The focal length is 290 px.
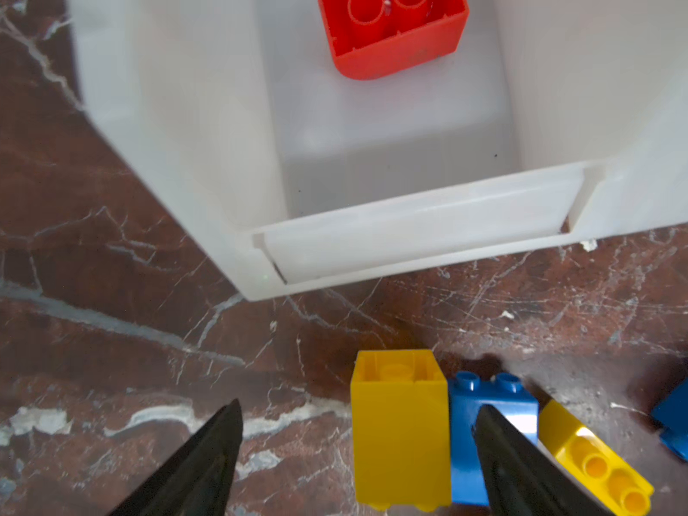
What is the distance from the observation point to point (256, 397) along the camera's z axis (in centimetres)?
13.3

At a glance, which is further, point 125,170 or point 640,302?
point 125,170

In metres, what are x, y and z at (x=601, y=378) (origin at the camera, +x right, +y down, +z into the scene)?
(0.106, 0.046, 0.114)

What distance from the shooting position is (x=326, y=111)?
124mm

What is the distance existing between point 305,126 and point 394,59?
43 mm

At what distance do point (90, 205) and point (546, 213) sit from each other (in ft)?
0.620

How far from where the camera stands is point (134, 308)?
14.0 centimetres

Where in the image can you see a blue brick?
(489, 397)

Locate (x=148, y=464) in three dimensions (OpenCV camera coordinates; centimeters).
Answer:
(-9.2, 9.1, 14.1)

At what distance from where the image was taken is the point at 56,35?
14.3 centimetres

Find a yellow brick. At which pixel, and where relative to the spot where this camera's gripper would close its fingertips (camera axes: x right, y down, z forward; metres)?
(399, 428), offset (0.014, 0.003, 0.000)

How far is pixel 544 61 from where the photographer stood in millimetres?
91

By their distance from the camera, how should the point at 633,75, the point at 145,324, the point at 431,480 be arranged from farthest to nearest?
the point at 145,324, the point at 431,480, the point at 633,75

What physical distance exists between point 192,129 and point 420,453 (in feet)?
0.358

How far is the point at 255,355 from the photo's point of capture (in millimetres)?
133

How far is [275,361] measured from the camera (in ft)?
0.433

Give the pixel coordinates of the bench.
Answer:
[79,336]

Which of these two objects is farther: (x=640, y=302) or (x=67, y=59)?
(x=67, y=59)

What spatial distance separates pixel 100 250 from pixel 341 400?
13.0cm

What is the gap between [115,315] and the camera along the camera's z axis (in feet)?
0.464
